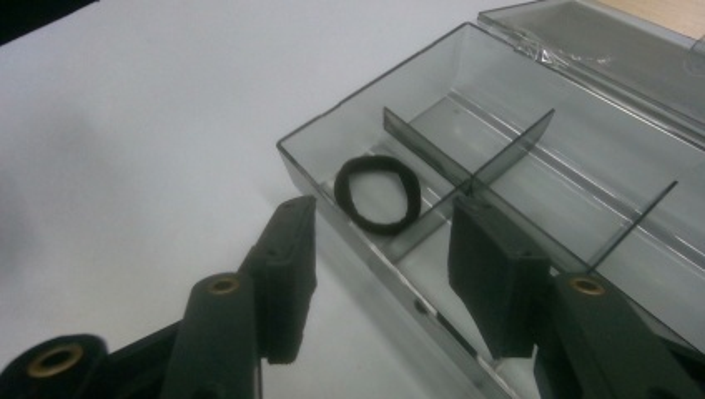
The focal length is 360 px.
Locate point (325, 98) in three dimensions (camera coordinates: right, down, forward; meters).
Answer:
(-0.017, -0.066, 0.235)

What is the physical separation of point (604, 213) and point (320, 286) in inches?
5.53

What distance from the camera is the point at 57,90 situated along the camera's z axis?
0.887 ft

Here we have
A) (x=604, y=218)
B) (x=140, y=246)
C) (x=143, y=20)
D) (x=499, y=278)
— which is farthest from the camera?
(x=143, y=20)

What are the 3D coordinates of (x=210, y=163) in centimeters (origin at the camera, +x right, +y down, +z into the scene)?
(-8.5, -2.2, 21.7)

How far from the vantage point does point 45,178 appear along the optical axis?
0.737 ft

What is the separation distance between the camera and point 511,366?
144 mm

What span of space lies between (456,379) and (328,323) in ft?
0.190

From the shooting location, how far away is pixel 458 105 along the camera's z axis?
0.216 metres

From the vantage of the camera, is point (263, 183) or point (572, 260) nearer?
point (572, 260)

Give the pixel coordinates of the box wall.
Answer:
[366, 241]

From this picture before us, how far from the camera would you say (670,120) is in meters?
0.143

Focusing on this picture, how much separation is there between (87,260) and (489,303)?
0.205 m

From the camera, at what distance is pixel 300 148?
0.554ft

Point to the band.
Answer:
(378, 193)

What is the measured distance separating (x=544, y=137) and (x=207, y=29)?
0.264 meters

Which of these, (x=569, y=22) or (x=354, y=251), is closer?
(x=354, y=251)

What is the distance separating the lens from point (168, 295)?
0.579 feet

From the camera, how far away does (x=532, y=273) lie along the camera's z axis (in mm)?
70
